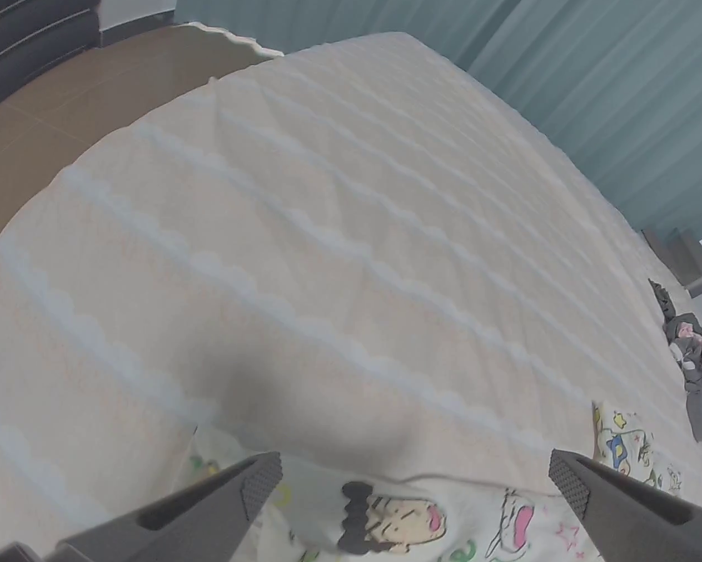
From this vantage point, how far off is point (345, 78)? A rough figure will do.
=> approximately 430 millimetres
Estimate the distance between the camera and point (426, 220). A rough figure will do.
=> approximately 292 millimetres
What depth does the camera see point (564, 118) at? A rough figure will do.
=> approximately 979 millimetres
Is point (253, 243) nearer than 90 millimetres to the camera or not?
=> no
Depth reading at point (245, 102)? A rough figure will do.
=> approximately 303 millimetres
If I'm looking through this camera, how far away is point (532, 83)? A rough figure will do.
=> approximately 953 millimetres
